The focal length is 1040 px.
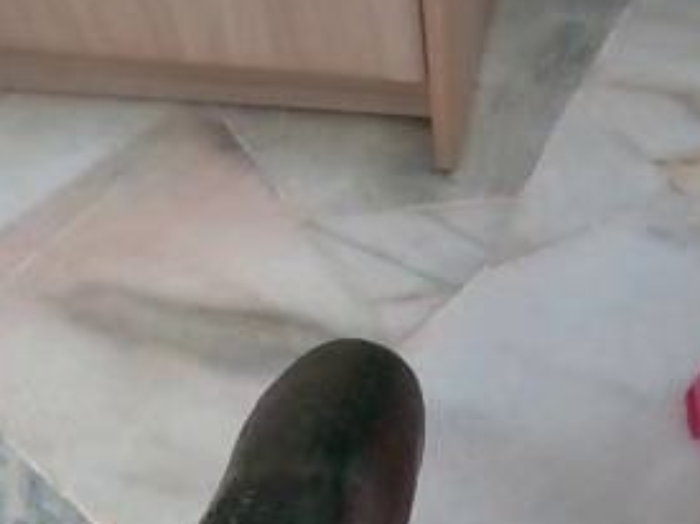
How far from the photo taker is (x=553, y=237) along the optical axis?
80.7cm

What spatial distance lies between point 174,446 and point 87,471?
2.29 inches

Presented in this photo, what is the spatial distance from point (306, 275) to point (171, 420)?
152 mm

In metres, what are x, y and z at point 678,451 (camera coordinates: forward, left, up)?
(0.669, -0.220, -0.127)

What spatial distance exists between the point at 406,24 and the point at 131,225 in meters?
0.28

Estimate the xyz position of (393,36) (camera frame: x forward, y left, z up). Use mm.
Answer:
(764, -33, 160)

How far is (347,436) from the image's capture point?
81 millimetres

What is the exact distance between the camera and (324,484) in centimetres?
7.3

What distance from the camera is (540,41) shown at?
954 mm

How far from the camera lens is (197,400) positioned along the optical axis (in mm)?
752

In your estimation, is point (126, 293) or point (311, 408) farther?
point (126, 293)

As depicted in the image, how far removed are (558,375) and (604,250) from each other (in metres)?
0.12

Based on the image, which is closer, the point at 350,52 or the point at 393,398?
the point at 393,398

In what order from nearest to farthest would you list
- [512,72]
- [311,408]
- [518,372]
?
[311,408] → [518,372] → [512,72]

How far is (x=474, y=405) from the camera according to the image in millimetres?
716

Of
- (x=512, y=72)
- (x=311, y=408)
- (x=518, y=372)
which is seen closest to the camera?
(x=311, y=408)

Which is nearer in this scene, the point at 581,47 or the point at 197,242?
the point at 197,242

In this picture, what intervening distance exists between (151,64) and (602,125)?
36.5 centimetres

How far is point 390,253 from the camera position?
0.82 m

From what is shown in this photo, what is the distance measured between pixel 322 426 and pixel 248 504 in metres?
0.01

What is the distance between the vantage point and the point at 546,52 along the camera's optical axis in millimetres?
944

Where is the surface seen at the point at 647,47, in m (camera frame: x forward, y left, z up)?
(0.934, -0.270, 0.197)

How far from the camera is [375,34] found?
76.8 centimetres
